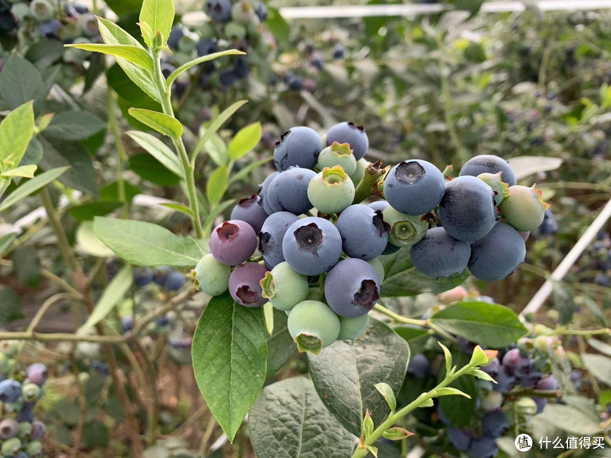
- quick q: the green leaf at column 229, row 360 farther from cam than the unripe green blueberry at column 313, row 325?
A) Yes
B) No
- A) Yes
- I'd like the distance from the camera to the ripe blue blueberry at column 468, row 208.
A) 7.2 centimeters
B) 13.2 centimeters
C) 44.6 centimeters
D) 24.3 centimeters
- B) 13.2 centimeters
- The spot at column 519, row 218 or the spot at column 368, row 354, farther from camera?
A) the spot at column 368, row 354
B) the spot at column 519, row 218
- A) the spot at column 368, row 354
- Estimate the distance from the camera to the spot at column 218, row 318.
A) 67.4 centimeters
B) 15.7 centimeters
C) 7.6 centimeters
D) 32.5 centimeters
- B) 15.7 centimeters
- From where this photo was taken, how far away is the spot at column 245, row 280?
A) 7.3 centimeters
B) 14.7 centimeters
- B) 14.7 centimeters
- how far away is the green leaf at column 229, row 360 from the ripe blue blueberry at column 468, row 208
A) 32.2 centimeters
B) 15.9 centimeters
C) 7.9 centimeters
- C) 7.9 centimeters
